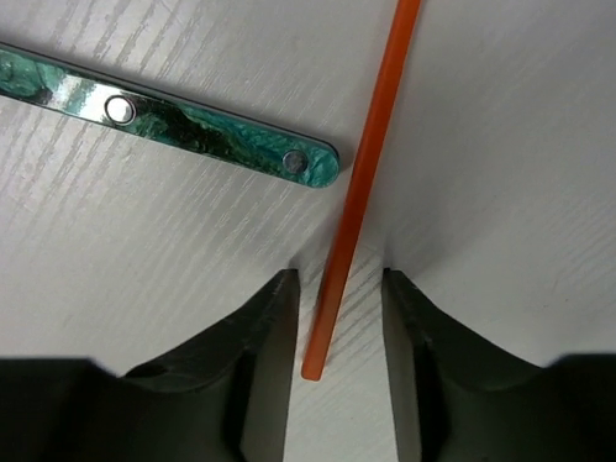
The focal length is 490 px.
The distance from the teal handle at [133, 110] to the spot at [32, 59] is 26 millimeters.
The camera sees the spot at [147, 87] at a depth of 127 millimeters.
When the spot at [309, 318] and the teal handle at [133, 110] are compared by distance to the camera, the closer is the teal handle at [133, 110].
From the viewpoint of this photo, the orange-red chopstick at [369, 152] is 130 millimeters away.
